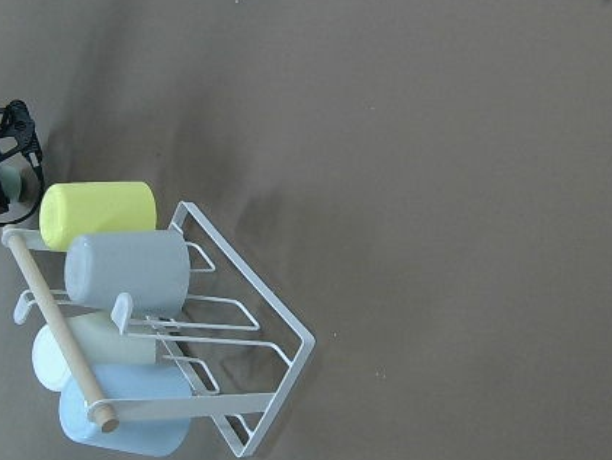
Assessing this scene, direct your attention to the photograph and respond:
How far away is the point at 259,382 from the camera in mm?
588

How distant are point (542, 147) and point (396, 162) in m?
0.11

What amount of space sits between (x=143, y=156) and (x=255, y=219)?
223 mm

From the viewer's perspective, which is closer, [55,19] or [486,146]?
[486,146]

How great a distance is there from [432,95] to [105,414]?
317mm

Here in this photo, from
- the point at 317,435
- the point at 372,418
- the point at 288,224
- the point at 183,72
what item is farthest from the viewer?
the point at 183,72

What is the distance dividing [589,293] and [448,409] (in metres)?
0.12

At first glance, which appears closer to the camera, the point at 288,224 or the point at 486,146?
the point at 486,146

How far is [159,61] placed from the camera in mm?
765

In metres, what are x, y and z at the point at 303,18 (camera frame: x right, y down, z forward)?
(-0.003, -0.188, 0.598)

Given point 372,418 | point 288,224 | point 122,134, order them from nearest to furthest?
1. point 372,418
2. point 288,224
3. point 122,134

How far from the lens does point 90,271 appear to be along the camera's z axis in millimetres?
496

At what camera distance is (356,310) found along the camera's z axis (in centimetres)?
51.9

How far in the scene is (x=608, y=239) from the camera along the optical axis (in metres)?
0.39

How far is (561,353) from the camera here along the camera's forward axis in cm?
40.6

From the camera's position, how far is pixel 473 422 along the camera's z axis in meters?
0.44

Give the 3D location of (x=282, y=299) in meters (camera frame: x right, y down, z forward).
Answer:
(-0.020, 0.059, 0.578)

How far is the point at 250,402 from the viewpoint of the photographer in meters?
0.54

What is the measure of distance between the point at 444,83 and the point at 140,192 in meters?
0.28

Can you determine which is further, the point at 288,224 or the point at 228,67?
the point at 228,67

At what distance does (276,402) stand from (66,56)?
0.65 meters

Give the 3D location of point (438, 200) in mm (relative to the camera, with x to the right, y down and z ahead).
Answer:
(92, -21, 477)

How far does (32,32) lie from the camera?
3.458 ft
